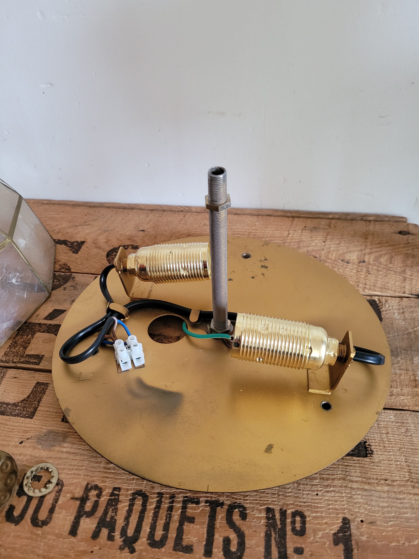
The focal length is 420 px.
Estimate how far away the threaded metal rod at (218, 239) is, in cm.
25.4
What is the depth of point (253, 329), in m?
0.26
